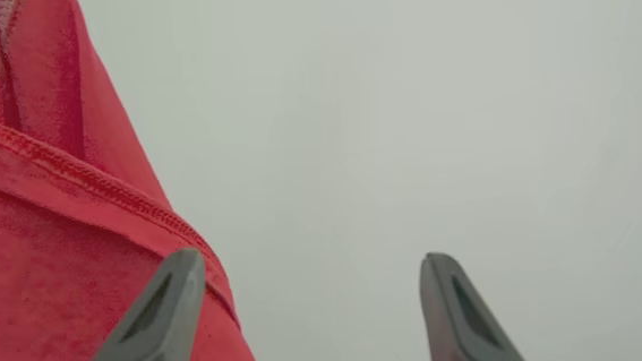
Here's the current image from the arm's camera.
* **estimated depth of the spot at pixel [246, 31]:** 29.0 inches
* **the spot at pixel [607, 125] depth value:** 23.8 inches
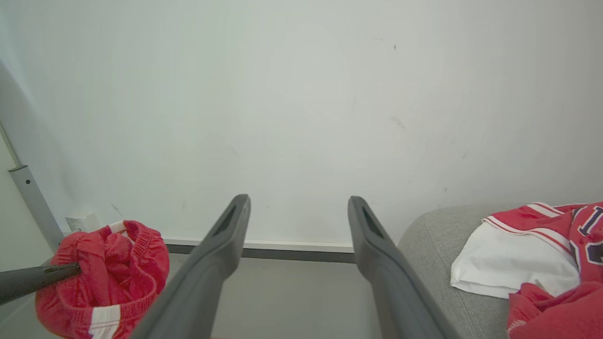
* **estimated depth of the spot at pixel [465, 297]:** 10.2 inches
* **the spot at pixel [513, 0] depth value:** 18.5 inches
